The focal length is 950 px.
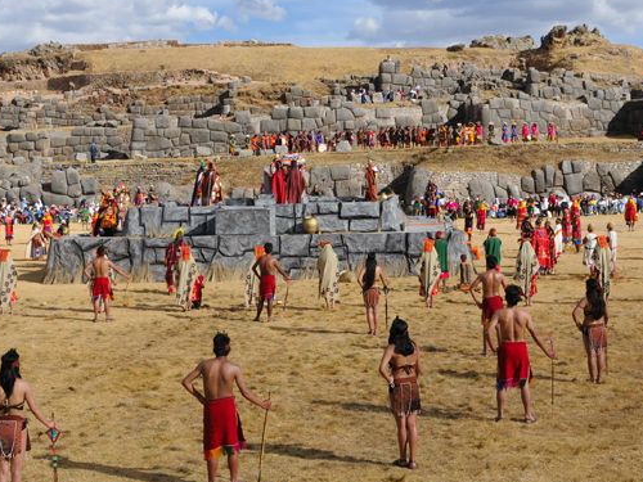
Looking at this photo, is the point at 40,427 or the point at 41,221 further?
the point at 41,221

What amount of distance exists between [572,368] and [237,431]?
19.6ft

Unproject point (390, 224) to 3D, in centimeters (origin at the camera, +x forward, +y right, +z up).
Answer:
(2291, 165, 40)

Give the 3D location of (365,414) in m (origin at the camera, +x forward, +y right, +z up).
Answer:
(10.31, 0.48, -1.88)

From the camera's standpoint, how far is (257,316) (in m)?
16.3

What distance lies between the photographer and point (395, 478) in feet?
26.8

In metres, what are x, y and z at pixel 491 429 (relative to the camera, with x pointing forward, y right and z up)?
(9.55, 1.70, -1.89)

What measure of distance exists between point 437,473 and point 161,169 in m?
39.8

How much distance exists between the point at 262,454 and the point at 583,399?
421 centimetres

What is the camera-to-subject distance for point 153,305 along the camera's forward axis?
18.4 m

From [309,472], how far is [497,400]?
2.68 meters

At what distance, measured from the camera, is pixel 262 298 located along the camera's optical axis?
16212 mm

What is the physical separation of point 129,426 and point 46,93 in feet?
230

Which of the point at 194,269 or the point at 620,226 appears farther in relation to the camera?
the point at 620,226

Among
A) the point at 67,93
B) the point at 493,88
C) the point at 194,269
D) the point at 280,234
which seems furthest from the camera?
the point at 67,93

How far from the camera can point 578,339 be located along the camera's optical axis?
14114 millimetres

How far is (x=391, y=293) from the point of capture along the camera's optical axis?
19.0 metres

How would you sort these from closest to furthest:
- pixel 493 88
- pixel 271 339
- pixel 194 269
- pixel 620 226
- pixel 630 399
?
pixel 630 399 < pixel 271 339 < pixel 194 269 < pixel 620 226 < pixel 493 88

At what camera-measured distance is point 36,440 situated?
31.6 feet

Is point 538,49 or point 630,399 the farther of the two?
point 538,49

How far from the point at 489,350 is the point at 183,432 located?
5.25m

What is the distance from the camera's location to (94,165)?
4894 centimetres

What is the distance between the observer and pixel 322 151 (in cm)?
4933
